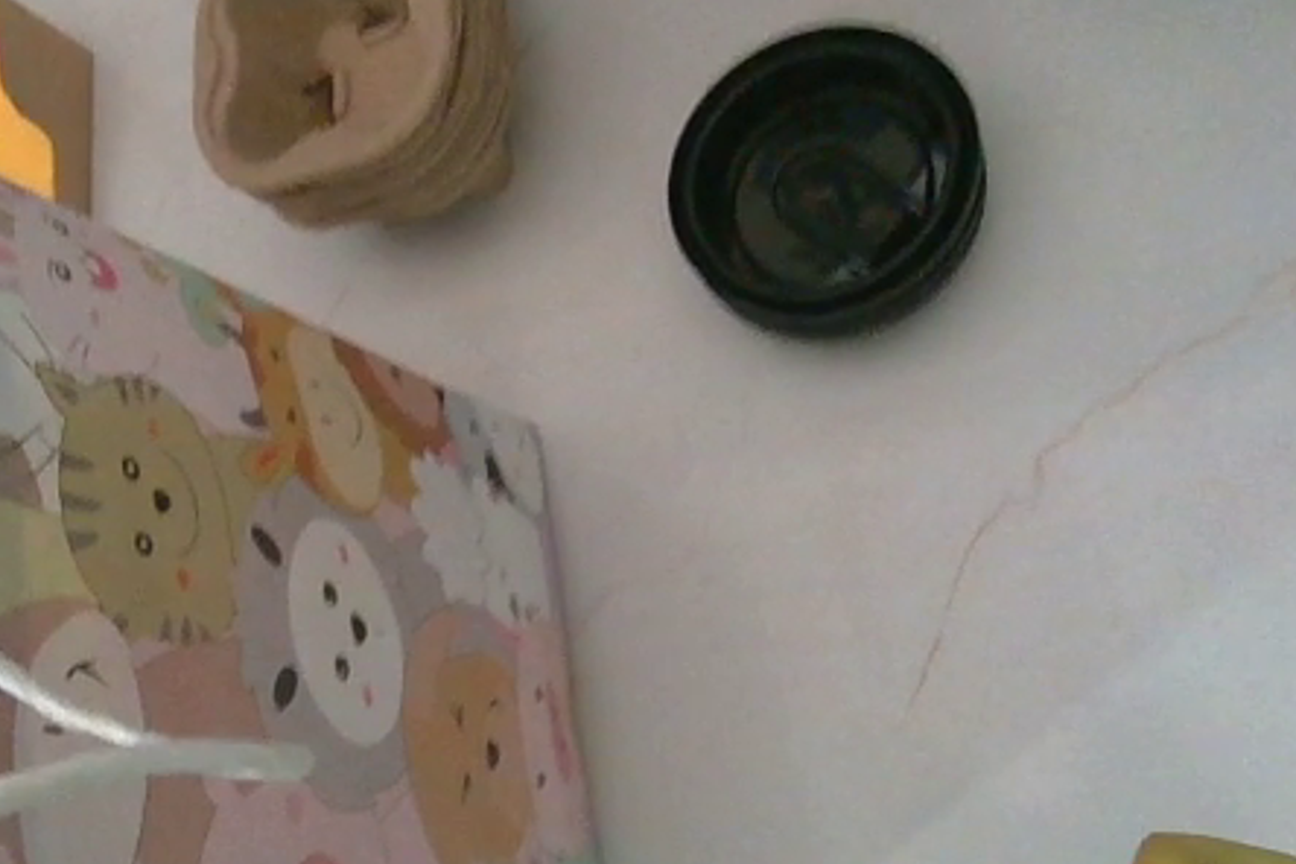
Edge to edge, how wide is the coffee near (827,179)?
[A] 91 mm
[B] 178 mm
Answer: [A]
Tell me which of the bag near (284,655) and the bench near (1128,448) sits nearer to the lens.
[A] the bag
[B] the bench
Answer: [A]
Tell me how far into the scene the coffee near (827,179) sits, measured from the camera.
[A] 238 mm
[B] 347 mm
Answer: [B]
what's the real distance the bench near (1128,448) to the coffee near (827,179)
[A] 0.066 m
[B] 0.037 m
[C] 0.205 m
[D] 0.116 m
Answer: [D]
